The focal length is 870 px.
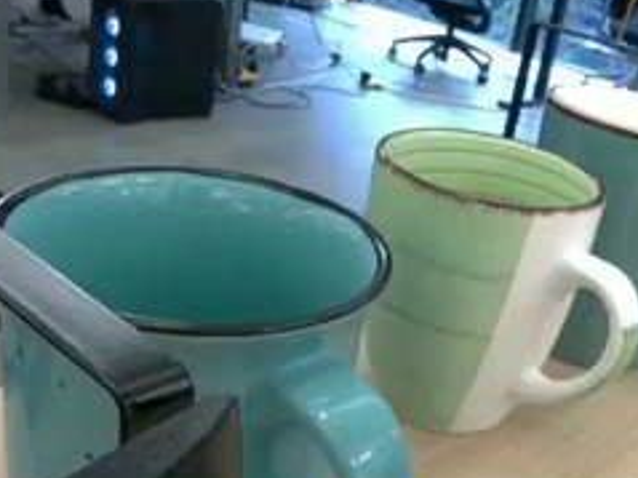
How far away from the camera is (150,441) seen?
91 millimetres

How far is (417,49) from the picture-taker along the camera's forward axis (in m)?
4.787

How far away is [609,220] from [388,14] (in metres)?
4.930

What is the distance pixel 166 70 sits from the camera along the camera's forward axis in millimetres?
3318

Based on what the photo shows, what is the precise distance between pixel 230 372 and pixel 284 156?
3009 mm

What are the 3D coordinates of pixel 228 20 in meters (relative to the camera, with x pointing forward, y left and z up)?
(3.579, 0.356, 0.880)

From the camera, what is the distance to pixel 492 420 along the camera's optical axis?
0.350 metres

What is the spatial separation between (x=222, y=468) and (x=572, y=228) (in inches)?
9.19

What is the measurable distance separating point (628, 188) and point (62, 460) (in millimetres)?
265

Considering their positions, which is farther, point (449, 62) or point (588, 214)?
point (449, 62)

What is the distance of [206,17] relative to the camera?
3.332m

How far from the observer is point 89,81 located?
10.890 ft

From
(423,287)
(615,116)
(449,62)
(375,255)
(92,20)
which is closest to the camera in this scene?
(375,255)

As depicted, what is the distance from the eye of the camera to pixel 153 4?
3.160 metres

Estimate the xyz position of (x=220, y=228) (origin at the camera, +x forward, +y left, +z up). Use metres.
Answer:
(0.292, 0.032, 0.003)

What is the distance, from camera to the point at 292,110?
147.00 inches

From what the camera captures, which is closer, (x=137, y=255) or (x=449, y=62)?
(x=137, y=255)

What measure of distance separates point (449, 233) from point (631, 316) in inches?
2.80

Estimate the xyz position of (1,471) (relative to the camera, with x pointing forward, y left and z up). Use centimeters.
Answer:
(28.4, 10.1, -7.5)

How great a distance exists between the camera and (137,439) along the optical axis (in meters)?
0.092

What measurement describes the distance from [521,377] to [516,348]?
1.9cm

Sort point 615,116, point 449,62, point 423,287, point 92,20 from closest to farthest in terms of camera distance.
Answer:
point 423,287 < point 615,116 < point 92,20 < point 449,62

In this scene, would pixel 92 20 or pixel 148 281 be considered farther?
pixel 92 20
